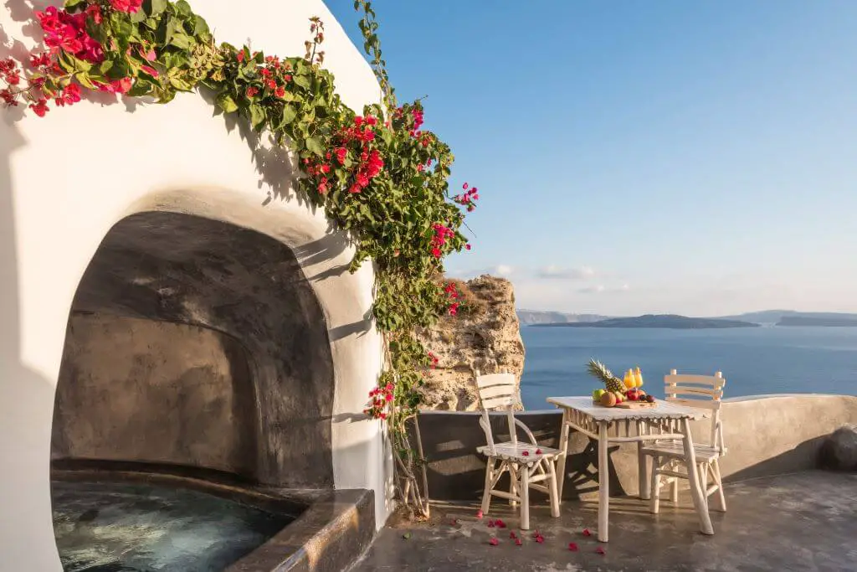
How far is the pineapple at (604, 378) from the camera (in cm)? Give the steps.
Endpoints: (589, 361), (624, 392)
Actual span ≈ 37.7 cm
Apparent span = √((624 - 589)² + (392 - 361)²) = 47 px
Focal length ≈ 560 px
Distance from the camera = focal length · actual span / apparent span = 560 · 37.7 / 47 = 449.2 cm
